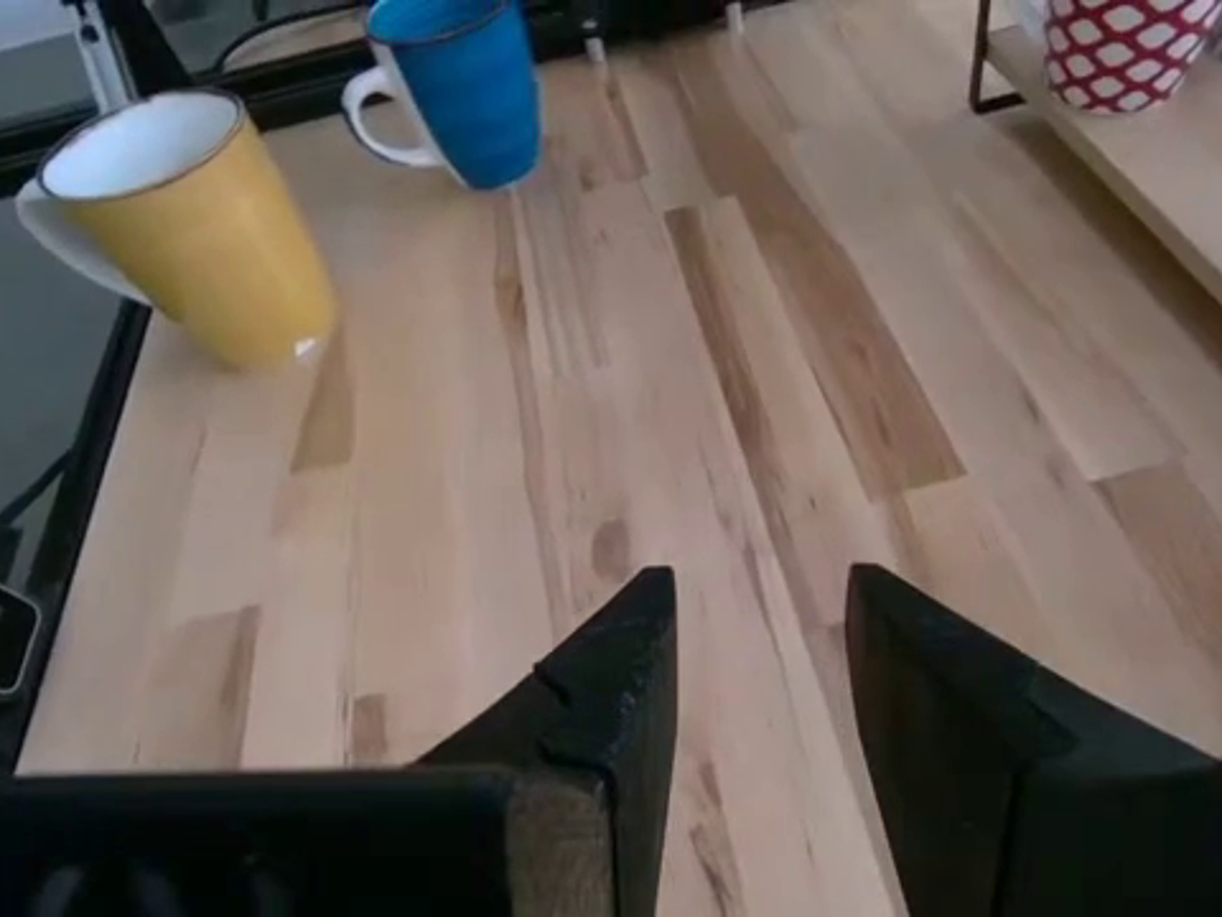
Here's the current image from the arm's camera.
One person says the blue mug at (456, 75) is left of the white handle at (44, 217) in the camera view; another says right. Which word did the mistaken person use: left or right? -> left
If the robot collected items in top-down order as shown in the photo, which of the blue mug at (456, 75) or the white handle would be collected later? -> the white handle
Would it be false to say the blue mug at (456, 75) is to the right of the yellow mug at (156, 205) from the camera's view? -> no
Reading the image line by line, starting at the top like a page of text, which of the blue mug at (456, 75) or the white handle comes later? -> the white handle
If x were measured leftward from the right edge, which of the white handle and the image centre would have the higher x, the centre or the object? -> the object
